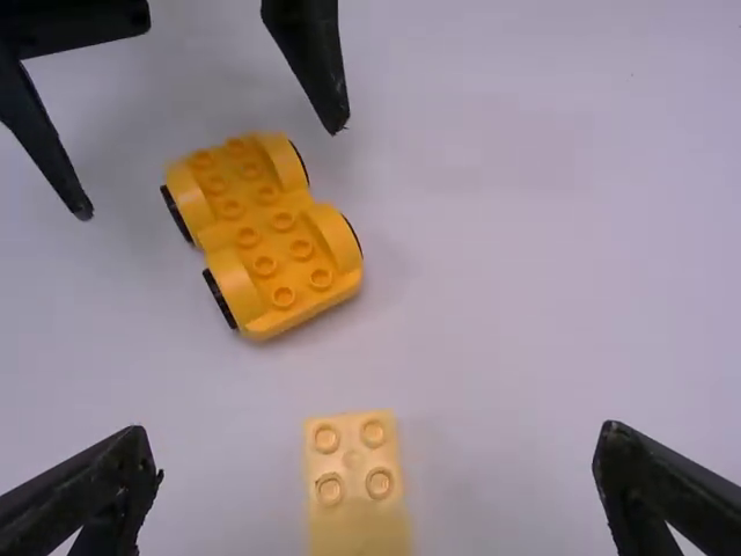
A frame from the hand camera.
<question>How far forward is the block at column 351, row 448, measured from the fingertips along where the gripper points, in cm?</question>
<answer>4.2 cm.</answer>
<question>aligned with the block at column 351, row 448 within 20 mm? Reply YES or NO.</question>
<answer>NO.</answer>
